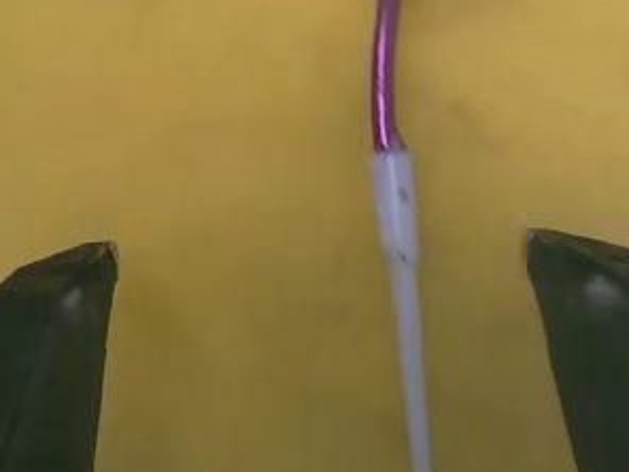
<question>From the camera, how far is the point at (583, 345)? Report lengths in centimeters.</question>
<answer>It's 9.3 cm away.</answer>
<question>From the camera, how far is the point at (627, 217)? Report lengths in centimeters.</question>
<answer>It's 11.4 cm away.</answer>
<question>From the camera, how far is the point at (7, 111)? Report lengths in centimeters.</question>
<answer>It's 11.4 cm away.</answer>
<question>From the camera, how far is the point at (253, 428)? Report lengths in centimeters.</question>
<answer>It's 10.5 cm away.</answer>
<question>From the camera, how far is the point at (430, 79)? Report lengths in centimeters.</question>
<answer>It's 11.8 cm away.</answer>
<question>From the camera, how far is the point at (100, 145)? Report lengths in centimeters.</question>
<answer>It's 11.4 cm away.</answer>
